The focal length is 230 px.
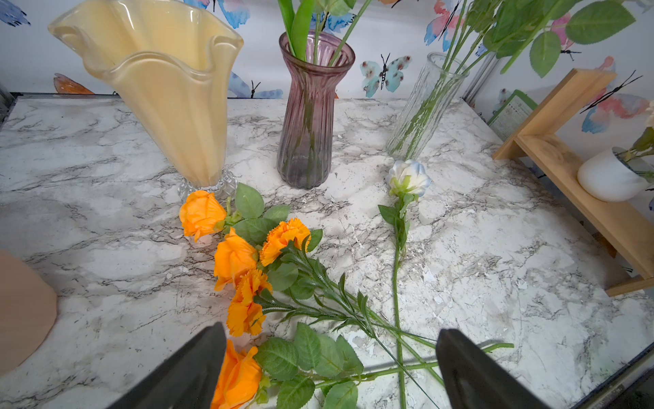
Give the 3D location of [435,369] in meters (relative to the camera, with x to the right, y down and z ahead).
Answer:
(0.142, 0.204, 0.310)

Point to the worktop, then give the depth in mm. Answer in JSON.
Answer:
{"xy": [495, 247], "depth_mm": 450}

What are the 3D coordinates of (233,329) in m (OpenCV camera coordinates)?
(-0.111, 0.130, 0.263)

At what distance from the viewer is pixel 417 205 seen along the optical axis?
470 millimetres

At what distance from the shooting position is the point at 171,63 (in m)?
0.192

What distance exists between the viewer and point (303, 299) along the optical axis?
12.49 inches

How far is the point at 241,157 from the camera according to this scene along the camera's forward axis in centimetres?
44.8

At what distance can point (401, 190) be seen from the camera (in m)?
0.443

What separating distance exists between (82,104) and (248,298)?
1.655 ft

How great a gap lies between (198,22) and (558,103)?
27.66 inches

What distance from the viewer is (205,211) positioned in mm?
322

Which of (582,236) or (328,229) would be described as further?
(582,236)

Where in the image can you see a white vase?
(610, 177)

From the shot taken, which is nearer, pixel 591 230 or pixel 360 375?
pixel 360 375

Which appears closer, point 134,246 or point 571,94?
point 134,246

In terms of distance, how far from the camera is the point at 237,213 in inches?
13.87

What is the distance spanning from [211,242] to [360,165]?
0.322 meters

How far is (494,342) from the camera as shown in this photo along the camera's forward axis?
34.8 cm

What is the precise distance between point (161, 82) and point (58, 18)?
0.090 meters
